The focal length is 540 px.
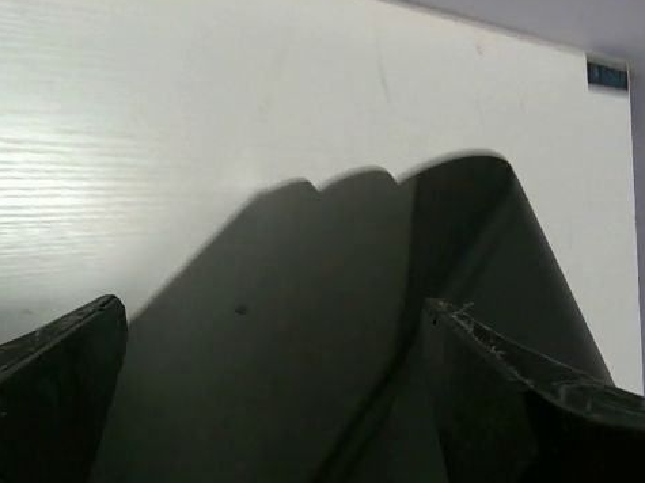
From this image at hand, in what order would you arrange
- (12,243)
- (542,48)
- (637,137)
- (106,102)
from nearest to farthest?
1. (12,243)
2. (106,102)
3. (542,48)
4. (637,137)

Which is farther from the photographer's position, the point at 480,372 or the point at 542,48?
the point at 542,48

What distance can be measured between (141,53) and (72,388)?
23.1cm

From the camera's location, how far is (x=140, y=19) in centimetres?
29.1

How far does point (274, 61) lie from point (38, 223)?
0.179m

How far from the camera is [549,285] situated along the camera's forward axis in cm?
21.4

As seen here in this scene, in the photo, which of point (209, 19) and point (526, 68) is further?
point (526, 68)

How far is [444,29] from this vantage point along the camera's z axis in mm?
458

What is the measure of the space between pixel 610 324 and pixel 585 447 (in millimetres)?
672

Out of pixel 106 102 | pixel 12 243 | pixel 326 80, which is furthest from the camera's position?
pixel 326 80

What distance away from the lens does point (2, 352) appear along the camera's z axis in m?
0.097

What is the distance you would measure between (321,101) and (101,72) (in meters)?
0.151

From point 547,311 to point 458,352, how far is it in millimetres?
114

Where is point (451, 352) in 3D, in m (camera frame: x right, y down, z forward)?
(0.029, 0.025, 0.121)

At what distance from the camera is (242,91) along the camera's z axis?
0.333 m

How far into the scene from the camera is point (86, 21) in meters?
0.272

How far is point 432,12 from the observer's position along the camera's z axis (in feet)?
1.474

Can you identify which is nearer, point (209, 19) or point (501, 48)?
point (209, 19)

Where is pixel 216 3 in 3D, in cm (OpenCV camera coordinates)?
(-6.4, -14.5, 32.1)

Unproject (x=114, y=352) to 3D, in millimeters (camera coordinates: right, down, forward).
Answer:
(-56, 30, 139)

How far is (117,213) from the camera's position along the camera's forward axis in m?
0.282

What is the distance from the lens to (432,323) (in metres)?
0.139

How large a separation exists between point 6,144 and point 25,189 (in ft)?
0.075
